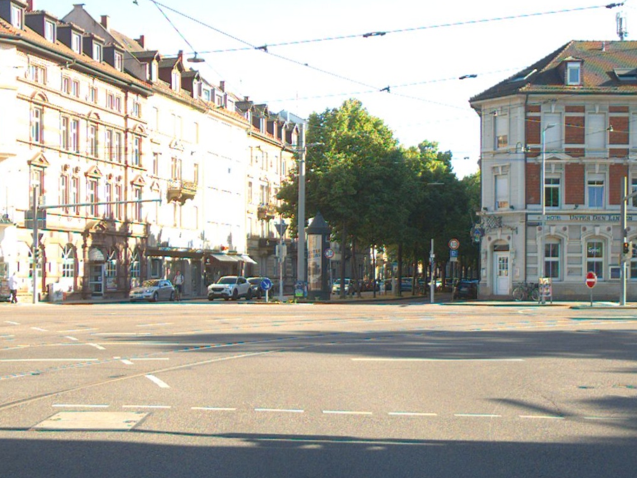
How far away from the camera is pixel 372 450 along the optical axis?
843 cm

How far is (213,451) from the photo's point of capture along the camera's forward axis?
27.2ft

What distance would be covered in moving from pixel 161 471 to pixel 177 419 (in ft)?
7.70

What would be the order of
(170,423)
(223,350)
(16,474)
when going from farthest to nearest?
(223,350), (170,423), (16,474)

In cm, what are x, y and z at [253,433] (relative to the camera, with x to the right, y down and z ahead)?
(-58, 167, 914)

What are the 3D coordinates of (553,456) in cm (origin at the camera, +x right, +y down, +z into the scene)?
(195, 172, 847)

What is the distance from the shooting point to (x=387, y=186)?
7043 centimetres

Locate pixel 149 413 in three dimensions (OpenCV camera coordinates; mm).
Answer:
(-1682, 1653, 10160)

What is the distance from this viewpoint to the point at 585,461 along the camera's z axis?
8279 mm

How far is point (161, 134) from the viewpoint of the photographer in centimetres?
7903

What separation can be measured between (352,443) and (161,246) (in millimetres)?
70895

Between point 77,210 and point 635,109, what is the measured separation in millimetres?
35113

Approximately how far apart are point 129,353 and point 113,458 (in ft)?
31.4

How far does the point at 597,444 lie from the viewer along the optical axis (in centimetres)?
912

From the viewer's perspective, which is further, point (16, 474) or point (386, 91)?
point (386, 91)

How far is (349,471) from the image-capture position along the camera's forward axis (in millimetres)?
7583

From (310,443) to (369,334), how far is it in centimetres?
1385

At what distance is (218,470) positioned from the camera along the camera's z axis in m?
7.58

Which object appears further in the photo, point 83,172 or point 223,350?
point 83,172

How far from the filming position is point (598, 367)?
52.2ft

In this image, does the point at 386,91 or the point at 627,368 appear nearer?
the point at 627,368

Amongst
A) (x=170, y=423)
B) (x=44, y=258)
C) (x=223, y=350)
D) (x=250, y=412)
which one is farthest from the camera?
(x=44, y=258)

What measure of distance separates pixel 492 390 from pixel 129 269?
62574 mm
